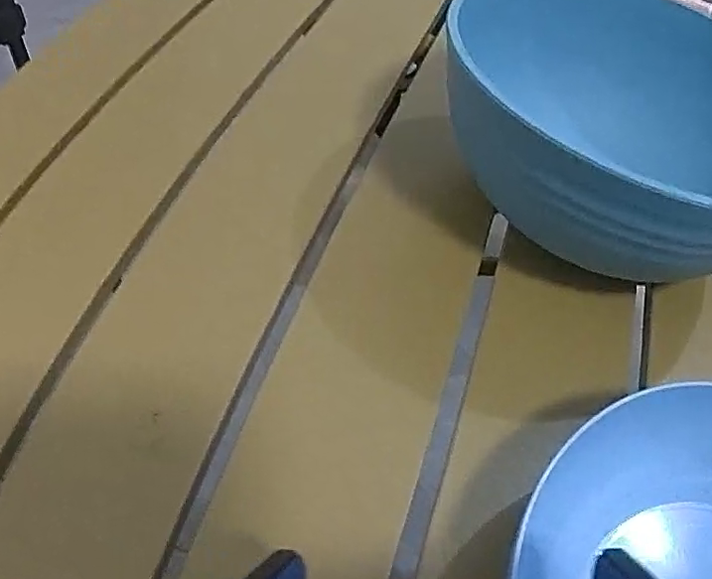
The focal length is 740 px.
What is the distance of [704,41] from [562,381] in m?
0.165

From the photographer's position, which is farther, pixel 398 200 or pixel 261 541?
pixel 398 200

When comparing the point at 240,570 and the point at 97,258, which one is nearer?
the point at 240,570

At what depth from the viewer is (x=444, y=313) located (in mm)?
248

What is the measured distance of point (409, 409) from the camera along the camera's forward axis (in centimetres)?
22.1

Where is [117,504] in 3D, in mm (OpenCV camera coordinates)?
(-68, 57, 193)

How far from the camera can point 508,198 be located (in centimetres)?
23.2

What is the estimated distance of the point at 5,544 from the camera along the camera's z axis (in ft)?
0.591

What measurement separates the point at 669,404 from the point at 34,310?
20.2 centimetres

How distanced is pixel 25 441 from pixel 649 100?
0.898 ft

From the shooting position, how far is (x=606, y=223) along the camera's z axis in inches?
8.32

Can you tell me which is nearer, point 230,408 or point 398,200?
point 230,408

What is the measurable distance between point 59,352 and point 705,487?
0.676ft

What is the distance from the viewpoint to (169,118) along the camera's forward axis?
0.992ft

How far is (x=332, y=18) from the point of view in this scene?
370mm

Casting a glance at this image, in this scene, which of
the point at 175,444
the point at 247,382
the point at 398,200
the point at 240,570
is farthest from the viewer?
the point at 398,200

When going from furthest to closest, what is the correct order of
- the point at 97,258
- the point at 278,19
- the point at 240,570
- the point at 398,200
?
the point at 278,19, the point at 398,200, the point at 97,258, the point at 240,570

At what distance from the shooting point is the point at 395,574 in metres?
0.190

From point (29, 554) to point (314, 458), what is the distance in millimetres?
87

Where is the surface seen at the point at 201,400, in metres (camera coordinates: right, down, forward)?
(-0.047, 0.032, 0.217)

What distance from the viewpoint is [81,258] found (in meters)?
0.248

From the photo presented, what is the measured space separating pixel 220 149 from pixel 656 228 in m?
0.170

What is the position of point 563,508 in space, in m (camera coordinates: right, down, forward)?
(0.053, 0.056, 0.179)
